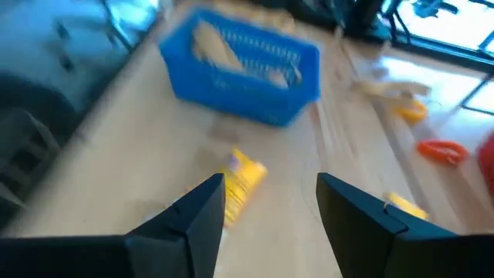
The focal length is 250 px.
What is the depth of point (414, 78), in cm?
45.2
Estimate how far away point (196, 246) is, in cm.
6.5
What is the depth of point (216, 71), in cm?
22.3
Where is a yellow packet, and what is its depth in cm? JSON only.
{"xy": [244, 172], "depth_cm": 19.4}
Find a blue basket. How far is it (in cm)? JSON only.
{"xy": [242, 95], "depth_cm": 24.0}
